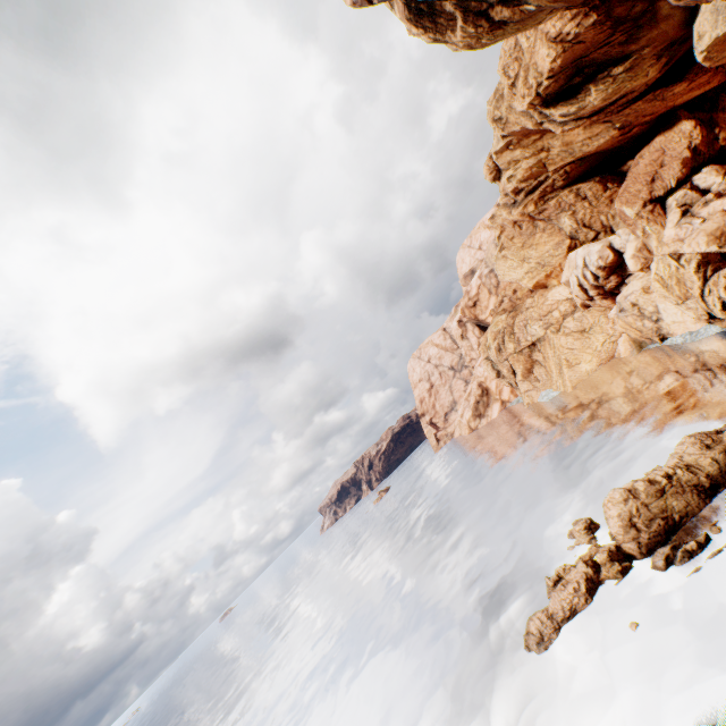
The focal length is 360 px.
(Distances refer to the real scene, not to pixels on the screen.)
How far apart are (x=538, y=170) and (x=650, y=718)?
5293 centimetres

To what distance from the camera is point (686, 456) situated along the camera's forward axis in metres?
20.7

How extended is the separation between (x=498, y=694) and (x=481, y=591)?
31.2 feet

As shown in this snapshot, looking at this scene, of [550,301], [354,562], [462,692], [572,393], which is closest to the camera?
[462,692]

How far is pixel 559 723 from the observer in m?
15.7

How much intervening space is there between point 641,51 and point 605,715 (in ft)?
130

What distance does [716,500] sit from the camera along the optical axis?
60.6 feet

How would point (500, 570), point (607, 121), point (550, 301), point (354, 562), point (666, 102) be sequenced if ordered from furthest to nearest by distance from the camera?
point (354, 562), point (550, 301), point (607, 121), point (666, 102), point (500, 570)

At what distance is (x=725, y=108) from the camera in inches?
1399

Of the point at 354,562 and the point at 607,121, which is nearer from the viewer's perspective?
the point at 607,121

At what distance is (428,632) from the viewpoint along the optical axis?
3017cm

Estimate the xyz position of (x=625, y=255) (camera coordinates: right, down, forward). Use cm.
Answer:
(2980, -1216, 4119)

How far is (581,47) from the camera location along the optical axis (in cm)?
2614

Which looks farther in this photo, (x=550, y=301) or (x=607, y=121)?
(x=550, y=301)

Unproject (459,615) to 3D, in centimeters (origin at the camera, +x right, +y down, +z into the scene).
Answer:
(759, 1976, 2842)

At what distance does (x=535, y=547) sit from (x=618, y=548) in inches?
335

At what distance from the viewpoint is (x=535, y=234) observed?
5869 cm

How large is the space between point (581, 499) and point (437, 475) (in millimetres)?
52944

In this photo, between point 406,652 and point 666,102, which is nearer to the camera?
point 406,652

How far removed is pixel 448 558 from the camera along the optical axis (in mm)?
38938

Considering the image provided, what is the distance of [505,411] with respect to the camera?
7756cm

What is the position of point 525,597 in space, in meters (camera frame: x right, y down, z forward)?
(10.80, 15.55, 24.09)

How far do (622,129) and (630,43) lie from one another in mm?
14514
